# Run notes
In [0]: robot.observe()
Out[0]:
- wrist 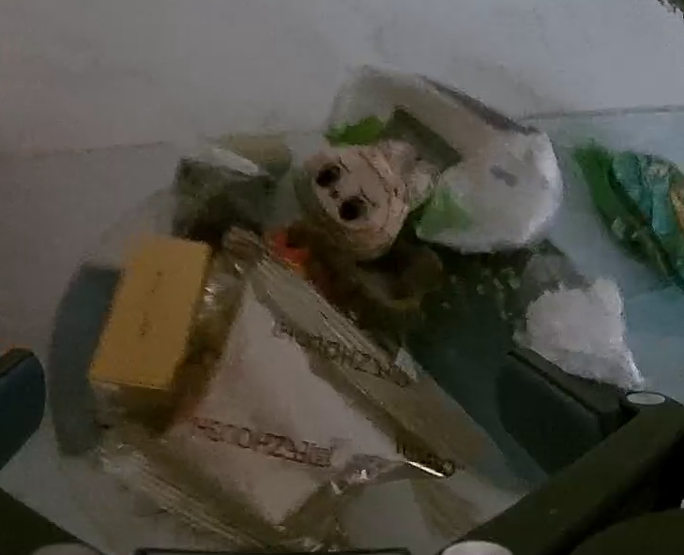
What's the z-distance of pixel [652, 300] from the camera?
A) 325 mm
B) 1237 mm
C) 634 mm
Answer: A)
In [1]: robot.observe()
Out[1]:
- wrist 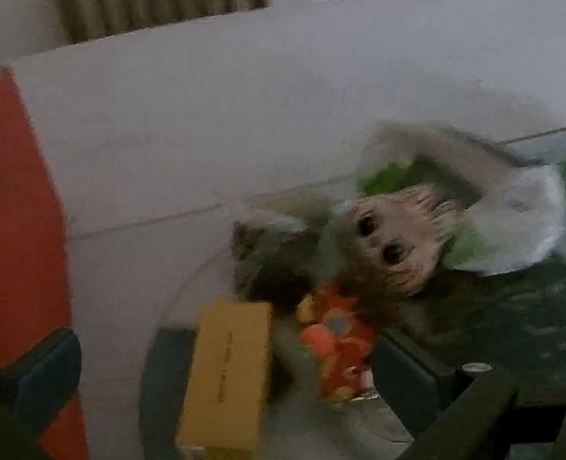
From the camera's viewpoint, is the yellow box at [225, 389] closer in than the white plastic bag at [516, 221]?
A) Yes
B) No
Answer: A)
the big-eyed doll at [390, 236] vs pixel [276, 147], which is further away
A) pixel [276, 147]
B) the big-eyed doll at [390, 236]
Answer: A)
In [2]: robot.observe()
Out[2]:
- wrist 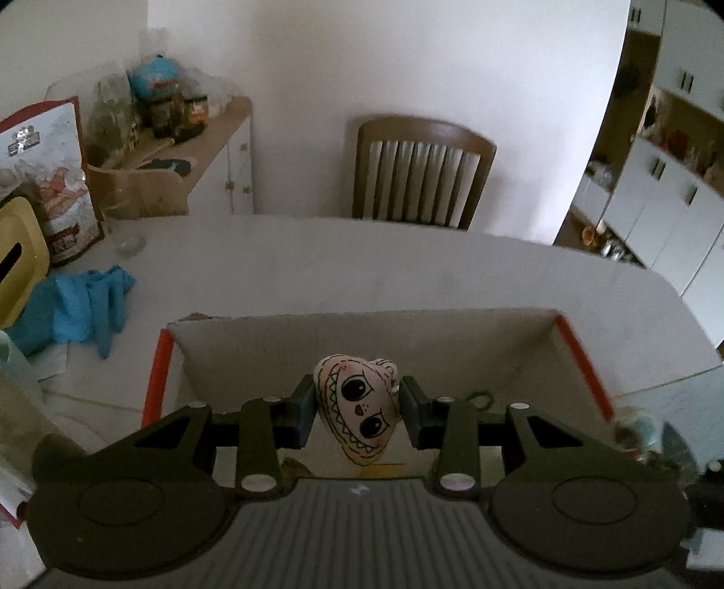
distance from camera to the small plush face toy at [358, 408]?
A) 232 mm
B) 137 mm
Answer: B)
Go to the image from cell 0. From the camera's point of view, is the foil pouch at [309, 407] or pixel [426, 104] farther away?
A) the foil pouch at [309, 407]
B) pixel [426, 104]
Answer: B)
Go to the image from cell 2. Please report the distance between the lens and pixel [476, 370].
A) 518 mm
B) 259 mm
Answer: B)
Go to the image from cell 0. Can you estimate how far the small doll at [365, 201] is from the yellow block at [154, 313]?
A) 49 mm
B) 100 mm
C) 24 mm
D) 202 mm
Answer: B)
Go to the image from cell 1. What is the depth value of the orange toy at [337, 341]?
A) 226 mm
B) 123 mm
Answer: A)
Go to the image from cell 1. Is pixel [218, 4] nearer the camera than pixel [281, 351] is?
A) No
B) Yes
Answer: A)
